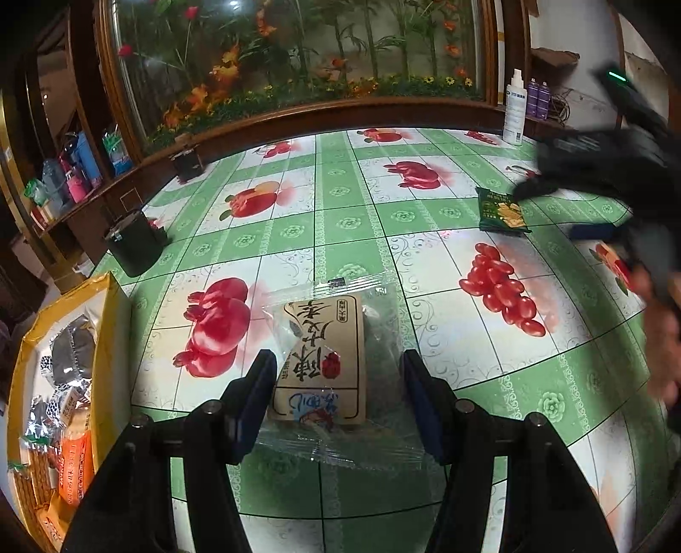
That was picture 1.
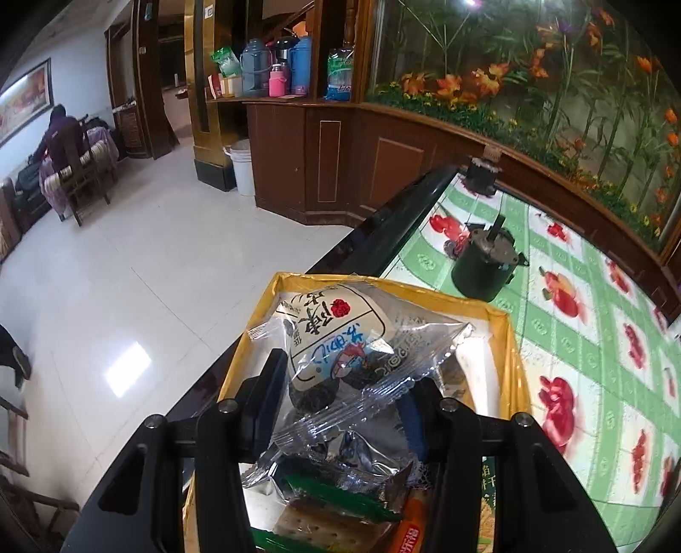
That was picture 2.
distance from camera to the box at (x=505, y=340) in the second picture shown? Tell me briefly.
17.2 cm from the camera.

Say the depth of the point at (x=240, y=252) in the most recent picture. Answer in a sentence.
I'd say 136.8 cm.

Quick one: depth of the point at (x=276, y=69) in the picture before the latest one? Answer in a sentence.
That's 84.3 cm.

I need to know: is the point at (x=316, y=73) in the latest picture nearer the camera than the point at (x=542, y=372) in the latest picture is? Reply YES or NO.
NO

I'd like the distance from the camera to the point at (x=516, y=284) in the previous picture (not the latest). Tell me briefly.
Estimated at 16.8 cm.

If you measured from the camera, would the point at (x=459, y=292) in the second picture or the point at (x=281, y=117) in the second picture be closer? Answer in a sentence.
The point at (x=459, y=292) in the second picture is nearer.

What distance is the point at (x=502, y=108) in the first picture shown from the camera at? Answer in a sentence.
It's 93.2 cm away.

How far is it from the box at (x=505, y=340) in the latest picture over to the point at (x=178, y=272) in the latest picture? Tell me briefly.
roughly 146.3 cm

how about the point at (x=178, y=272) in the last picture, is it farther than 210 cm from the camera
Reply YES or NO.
NO

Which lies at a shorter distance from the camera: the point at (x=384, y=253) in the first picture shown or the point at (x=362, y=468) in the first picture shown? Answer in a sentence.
That's the point at (x=362, y=468) in the first picture shown.

